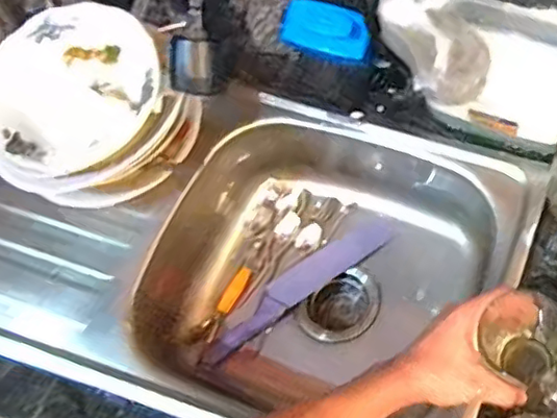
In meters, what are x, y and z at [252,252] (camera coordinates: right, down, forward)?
(-0.027, 0.060, 0.860)

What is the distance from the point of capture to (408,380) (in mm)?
496

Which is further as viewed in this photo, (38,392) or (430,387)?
(38,392)

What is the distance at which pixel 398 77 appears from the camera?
2.477 feet

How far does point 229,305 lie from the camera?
0.831 meters

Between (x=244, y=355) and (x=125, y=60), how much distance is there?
0.360 meters

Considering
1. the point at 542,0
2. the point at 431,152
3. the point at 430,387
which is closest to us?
the point at 430,387

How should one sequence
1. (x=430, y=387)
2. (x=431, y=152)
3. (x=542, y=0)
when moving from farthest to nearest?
(x=431, y=152) → (x=542, y=0) → (x=430, y=387)

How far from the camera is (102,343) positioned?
0.732m

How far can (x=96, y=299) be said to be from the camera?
0.763 meters

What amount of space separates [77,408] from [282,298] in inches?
10.11

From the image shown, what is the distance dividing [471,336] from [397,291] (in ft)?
0.948

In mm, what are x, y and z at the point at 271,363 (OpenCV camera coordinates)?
(-5, 195, 801)

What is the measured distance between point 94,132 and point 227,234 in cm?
22.0

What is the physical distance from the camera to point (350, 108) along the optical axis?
0.791m

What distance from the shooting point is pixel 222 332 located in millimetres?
812

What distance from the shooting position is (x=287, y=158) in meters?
0.939

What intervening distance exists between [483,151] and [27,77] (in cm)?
49.8

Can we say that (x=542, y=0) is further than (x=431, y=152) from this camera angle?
No

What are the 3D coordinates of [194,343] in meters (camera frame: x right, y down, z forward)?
(-0.094, 0.166, 0.802)

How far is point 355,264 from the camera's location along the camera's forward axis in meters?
0.830

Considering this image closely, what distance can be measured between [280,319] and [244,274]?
0.257ft
